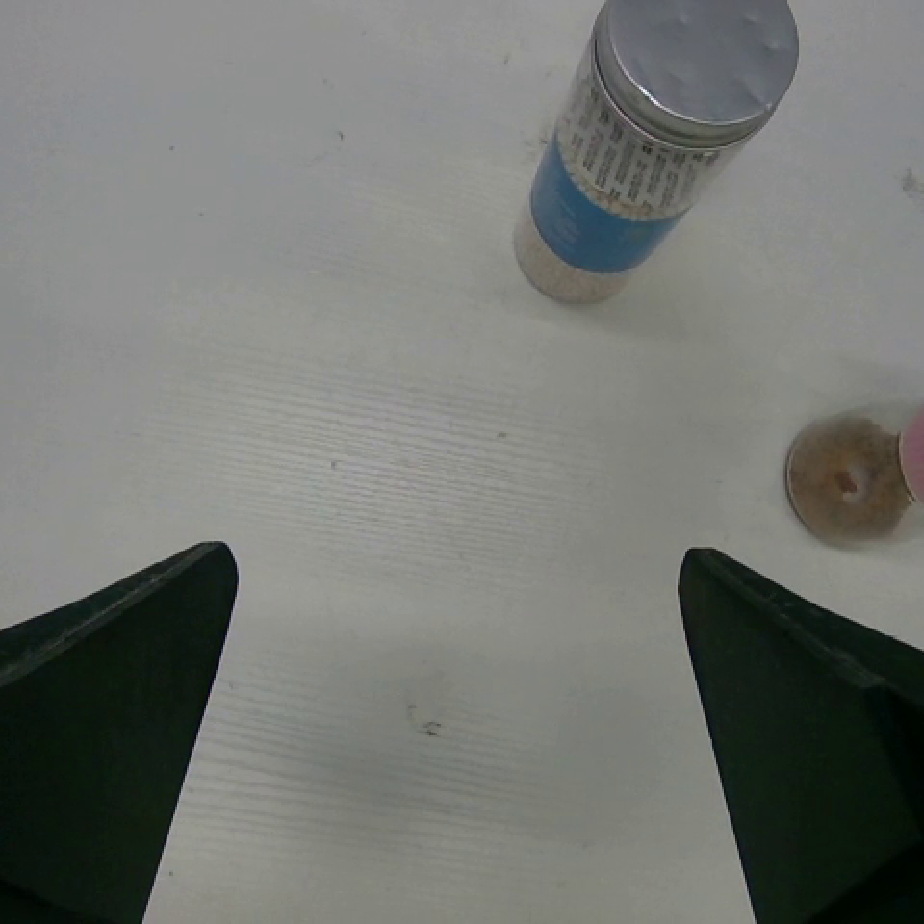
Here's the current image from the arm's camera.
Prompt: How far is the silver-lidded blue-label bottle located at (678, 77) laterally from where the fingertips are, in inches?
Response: right by 2.3 in

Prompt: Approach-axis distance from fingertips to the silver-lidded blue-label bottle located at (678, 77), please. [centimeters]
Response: about 13.3 cm

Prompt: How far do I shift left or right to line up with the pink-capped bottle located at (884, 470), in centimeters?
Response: right by 16.1 cm

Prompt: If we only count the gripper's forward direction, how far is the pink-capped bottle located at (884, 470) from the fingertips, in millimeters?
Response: about 105 mm

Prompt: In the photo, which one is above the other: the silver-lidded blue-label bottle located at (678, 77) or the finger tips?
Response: the silver-lidded blue-label bottle located at (678, 77)

